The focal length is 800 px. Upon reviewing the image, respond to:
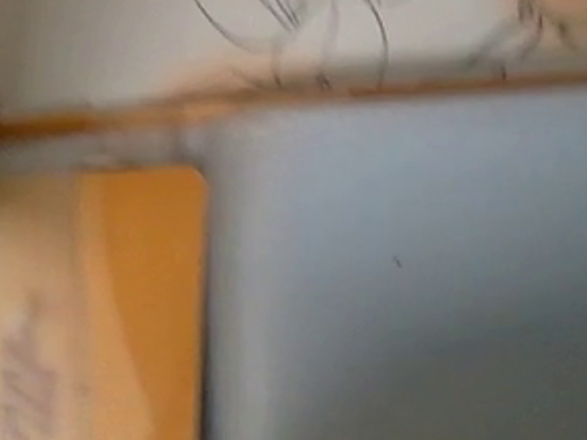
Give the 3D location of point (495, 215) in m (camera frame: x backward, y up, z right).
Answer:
(-0.100, 0.000, 0.024)

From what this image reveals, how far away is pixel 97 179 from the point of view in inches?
4.58

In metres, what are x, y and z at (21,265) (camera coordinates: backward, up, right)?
(-0.117, -0.007, -0.041)

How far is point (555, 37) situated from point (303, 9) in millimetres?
33

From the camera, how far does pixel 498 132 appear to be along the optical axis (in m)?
0.101

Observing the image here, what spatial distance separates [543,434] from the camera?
0.317ft

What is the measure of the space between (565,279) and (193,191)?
0.048 meters

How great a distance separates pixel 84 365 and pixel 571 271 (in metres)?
0.065

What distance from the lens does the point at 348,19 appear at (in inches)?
4.36

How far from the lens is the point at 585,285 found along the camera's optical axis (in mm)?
96

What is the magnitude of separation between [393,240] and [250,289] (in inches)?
0.80

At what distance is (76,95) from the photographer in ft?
0.407

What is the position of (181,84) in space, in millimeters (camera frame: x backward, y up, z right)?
(-118, 20, -17)

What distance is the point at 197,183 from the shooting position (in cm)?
11.0

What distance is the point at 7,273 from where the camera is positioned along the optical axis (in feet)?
0.387

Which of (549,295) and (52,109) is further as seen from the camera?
(52,109)

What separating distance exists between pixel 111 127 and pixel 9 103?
0.80 inches

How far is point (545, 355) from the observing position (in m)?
0.097

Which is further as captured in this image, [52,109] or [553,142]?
[52,109]
